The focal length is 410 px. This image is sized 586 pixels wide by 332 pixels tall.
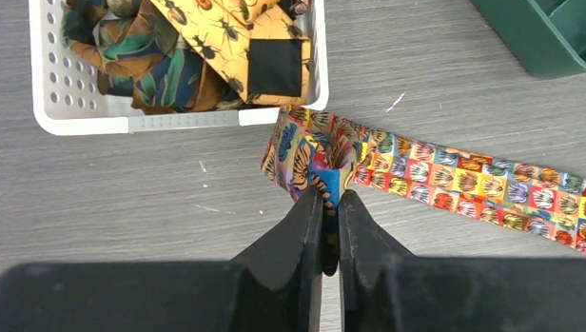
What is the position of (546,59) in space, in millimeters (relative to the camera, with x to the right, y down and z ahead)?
(211, -88, 317)

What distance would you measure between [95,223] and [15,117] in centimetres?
12.0

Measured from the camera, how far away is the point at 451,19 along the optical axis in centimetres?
36.7

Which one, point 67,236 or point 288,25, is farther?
point 67,236

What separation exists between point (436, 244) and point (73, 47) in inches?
13.41

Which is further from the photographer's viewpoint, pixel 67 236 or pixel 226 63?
pixel 67 236

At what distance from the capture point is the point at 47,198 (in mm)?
396

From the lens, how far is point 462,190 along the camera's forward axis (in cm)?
36.4

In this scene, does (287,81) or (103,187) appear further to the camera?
(103,187)

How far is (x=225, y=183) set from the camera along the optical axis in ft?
1.262

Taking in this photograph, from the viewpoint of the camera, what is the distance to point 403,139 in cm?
37.0

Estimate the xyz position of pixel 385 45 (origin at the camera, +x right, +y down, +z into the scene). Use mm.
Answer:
(87, -113, 372)

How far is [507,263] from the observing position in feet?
0.108

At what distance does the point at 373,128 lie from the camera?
0.374 meters

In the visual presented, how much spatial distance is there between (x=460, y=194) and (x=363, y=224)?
0.296 metres

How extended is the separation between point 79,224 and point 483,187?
0.369 m

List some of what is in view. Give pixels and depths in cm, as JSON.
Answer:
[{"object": "basket", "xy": [47, 56], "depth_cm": 31.3}]

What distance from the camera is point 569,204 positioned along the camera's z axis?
355 mm
